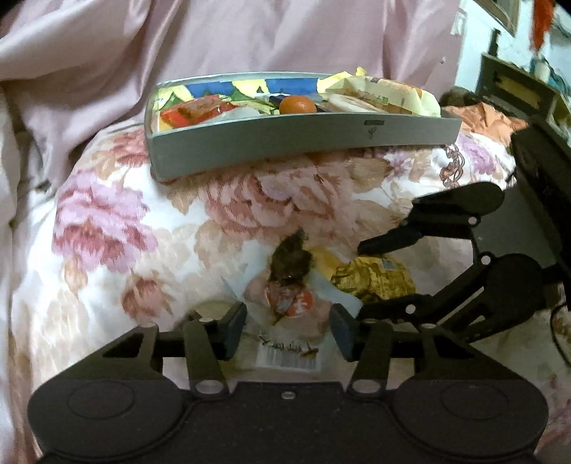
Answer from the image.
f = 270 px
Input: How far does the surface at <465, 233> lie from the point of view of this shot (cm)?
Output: I'd estimate 16.5 cm.
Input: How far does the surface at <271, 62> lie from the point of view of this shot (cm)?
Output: I'd estimate 42.1 cm.
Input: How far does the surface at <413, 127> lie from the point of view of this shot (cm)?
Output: I'd estimate 22.7 cm.
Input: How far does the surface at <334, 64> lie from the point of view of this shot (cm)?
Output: I'd estimate 49.3 cm.
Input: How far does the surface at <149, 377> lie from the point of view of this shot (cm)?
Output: I'd estimate 5.7 cm.
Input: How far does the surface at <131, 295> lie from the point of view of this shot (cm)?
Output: I'd estimate 17.3 cm.
